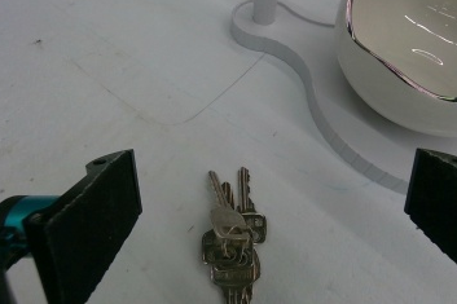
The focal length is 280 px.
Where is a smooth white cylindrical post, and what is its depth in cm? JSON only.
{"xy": [259, 18], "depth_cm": 24.7}
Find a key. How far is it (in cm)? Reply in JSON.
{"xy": [256, 220], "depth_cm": 17.0}
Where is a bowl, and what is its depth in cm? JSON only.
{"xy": [426, 45], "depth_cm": 21.2}
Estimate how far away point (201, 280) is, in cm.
15.7
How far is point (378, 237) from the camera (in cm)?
17.2
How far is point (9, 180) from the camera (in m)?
0.184
